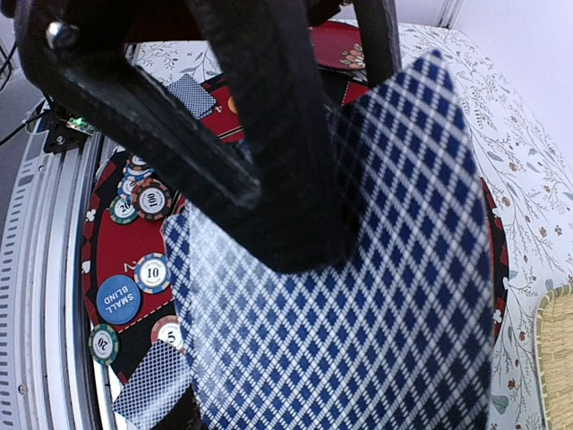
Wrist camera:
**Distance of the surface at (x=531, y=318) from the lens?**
Its depth is about 25.9 centimeters.

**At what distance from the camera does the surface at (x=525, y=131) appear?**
The surface at (x=525, y=131) sits about 40.2 centimeters away.

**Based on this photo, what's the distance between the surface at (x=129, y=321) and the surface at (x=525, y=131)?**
I get 62.4 centimeters.

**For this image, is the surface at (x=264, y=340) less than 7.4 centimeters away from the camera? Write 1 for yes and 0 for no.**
1

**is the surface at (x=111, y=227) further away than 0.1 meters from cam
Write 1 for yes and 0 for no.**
1

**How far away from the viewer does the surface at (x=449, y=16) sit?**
Somewhere near 56.2 centimeters.

